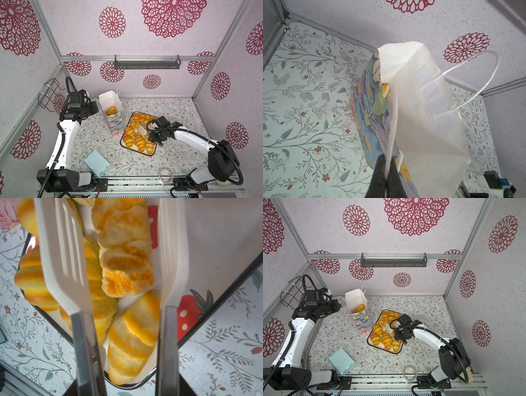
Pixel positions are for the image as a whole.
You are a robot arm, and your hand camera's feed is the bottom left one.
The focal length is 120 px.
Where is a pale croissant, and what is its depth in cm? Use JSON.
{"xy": [125, 258], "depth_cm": 11.8}
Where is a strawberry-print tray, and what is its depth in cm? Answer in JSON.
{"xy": [220, 239], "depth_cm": 12.7}
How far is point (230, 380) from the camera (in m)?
0.148
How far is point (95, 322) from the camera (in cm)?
13.9
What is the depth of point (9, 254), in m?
0.230
